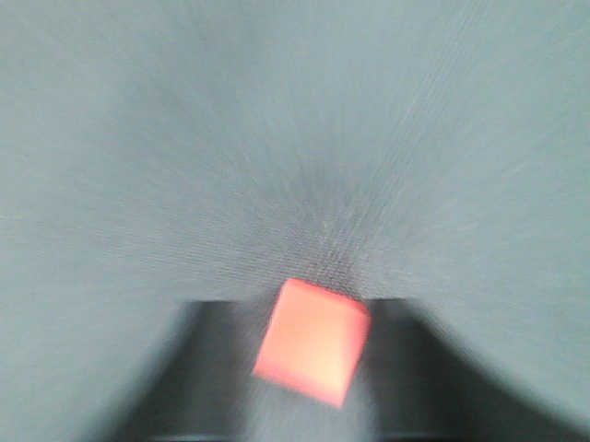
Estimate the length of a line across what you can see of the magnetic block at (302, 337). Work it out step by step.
Real size ≈ 3.7 cm
Opposite edges: (268, 325), (359, 358)
Apparent size = √((359 − 268)² + (358 − 325)²) = 97 px
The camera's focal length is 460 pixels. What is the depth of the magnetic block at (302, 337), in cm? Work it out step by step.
Distance = focal length × real size / apparent size = 460 × 3.7 / 97 = 17.5 cm
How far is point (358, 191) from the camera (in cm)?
21.3
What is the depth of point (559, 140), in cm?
21.2
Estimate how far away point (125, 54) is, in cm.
22.2
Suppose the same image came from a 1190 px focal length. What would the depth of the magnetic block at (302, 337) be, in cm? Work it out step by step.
Distance = focal length × real size / apparent size = 1190 × 3.7 / 97 = 45.4 cm
